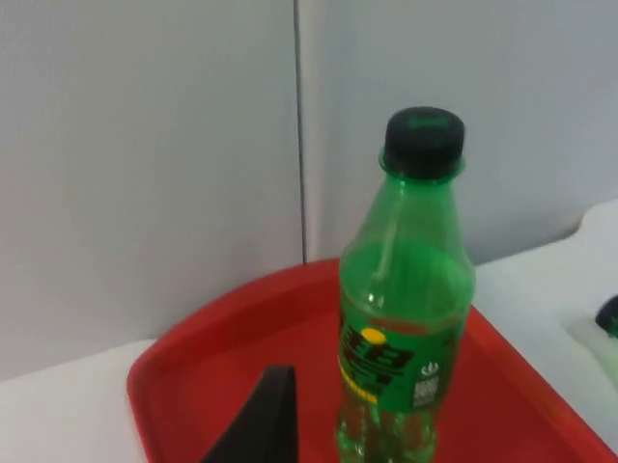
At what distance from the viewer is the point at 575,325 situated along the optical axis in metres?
0.46

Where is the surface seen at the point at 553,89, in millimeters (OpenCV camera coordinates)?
(178, -113, 442)

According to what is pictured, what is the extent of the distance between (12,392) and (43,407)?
0.03 meters

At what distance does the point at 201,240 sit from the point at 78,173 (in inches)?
3.79

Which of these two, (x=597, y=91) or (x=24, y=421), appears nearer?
(x=24, y=421)

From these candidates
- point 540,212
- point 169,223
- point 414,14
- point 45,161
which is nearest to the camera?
point 45,161

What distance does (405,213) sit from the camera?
0.23m

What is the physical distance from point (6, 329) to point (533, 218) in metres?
0.44

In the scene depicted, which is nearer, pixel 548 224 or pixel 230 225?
pixel 230 225

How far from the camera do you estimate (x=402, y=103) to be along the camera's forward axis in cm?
39.7

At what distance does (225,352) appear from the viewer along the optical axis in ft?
1.43

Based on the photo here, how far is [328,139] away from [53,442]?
0.875 ft

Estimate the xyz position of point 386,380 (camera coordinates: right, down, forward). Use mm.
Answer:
(34, 64, 274)

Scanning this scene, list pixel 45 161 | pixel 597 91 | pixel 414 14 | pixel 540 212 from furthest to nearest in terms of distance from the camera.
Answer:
1. pixel 540 212
2. pixel 597 91
3. pixel 414 14
4. pixel 45 161

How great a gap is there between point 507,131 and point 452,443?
233 mm

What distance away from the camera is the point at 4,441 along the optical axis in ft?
1.27

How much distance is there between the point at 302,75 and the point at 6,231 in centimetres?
19.7

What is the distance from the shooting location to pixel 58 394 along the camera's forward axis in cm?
41.4

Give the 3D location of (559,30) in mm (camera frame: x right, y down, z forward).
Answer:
(168, -144, 406)

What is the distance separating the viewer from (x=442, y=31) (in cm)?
37.1

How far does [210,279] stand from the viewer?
17.18 inches

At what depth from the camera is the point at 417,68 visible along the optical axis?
382 millimetres

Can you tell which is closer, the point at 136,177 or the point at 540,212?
the point at 136,177
